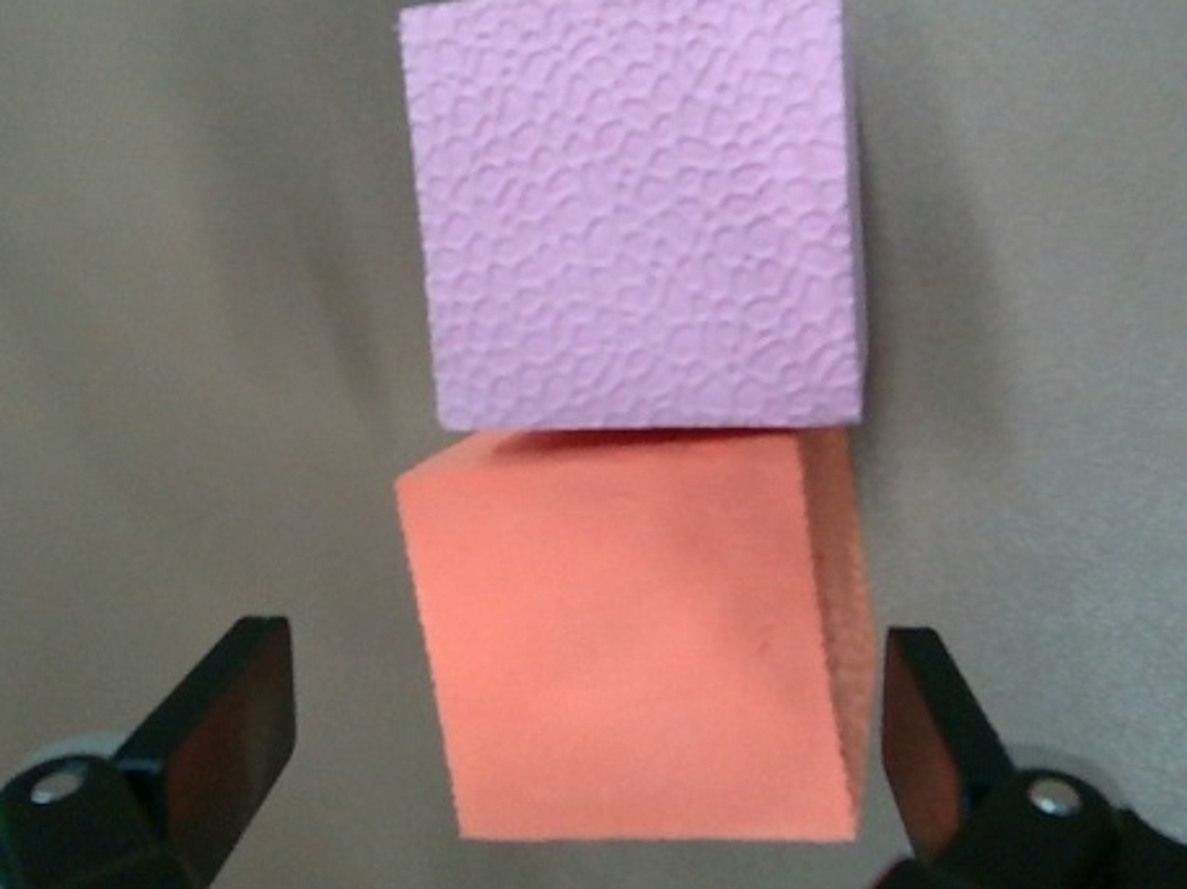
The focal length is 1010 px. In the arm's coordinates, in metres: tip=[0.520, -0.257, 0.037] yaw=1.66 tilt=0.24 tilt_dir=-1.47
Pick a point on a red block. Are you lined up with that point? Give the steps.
Red block: at (633, 638)
Where the gripper would land: (590, 678)
Gap right in the image: about 0.011 m
Gap up in the image: about 0.015 m
Image right, in the arm's axes = (cos(yaw), sin(yaw)) = (cos(1.66), sin(1.66)) = (-0.089, 0.996)
Image up, in the arm's axes = (-sin(yaw), cos(yaw)) = (-0.996, -0.089)
Move = gap right * image right + gap up * image up = 0.011 * (-0.089, 0.996) + 0.015 * (-0.996, -0.089) = (-0.016, 0.010) m
Target = tip + move = (0.520, -0.257) + (-0.016, 0.010) = (0.504, -0.247) m
Distance to move = sqrt((-0.016)^2 + 0.010^2) = 0.019 m
Lined up (within 0.02 m)? 0.019 < 0.02, so yes
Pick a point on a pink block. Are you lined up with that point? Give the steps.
Pink block: at (641, 195)
Where the gripper would land: (590, 678)
Gap right in the image: about 0.015 m
Gap up in the image: about 0.079 m
Image right, in the arm's axes = (cos(yaw), sin(yaw)) = (cos(1.66), sin(1.66)) = (-0.089, 0.996)
Image up, in the arm's axes = (-sin(yaw), cos(yaw)) = (-0.996, -0.089)
Move = gap right * image right + gap up * image up = 0.015 * (-0.089, 0.996) + 0.079 * (-0.996, -0.089) = (-0.080, 0.008) m
Target = tip + move = (0.520, -0.257) + (-0.080, 0.008) = (0.440, -0.249) m
Distance to move = sqrt((-0.080)^2 + 0.008^2) = 0.080 m
Lined up (within 0.02 m)? 0.080 >= 0.02, so no
